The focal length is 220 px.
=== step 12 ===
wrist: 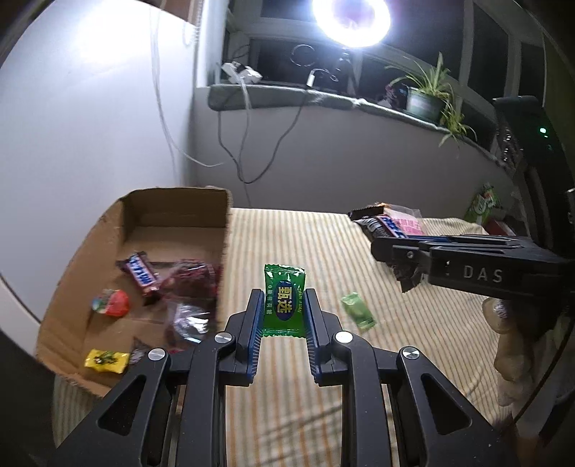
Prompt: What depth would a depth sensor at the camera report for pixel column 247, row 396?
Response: 5.9 inches.

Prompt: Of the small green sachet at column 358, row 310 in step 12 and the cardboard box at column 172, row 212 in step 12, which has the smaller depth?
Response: The small green sachet.

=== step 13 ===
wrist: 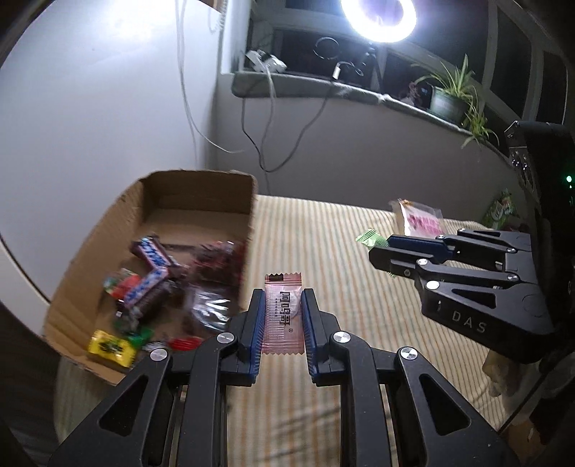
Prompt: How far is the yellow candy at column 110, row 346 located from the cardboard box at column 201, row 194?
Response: 9.0 inches.

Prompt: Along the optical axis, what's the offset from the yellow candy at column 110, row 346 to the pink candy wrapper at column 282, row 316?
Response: -0.8 inches.

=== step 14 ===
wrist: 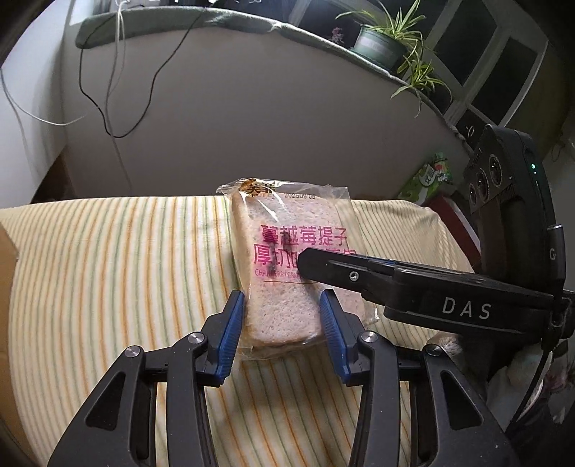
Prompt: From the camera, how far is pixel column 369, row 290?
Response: 3.5 inches.

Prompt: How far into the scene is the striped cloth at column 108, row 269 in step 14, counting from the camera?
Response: 4.9 inches.

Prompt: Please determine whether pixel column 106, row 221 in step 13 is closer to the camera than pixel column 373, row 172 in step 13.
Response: Yes.

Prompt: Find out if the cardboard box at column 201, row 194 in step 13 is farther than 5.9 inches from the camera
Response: Yes.

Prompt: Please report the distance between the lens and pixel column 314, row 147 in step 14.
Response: 22.6 inches.

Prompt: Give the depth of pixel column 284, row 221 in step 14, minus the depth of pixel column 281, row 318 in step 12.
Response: 1.3 inches.

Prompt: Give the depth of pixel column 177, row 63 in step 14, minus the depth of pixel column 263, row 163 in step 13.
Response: -14.4 inches.

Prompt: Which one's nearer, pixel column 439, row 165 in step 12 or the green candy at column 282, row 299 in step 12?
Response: The green candy at column 282, row 299 in step 12.

